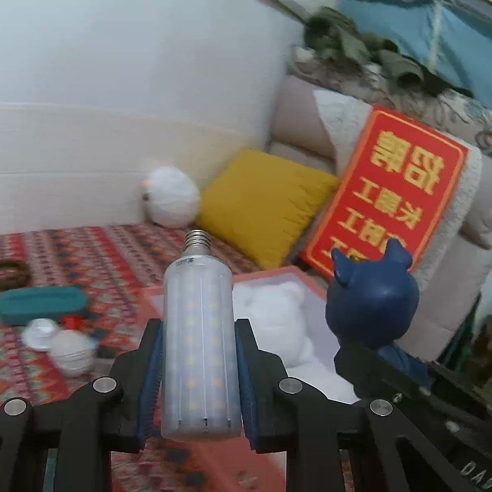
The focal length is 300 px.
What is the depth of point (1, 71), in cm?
48.1
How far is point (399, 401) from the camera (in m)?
0.102
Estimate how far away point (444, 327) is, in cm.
63.7
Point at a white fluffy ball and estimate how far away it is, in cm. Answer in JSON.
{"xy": [173, 195], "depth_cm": 84.3}
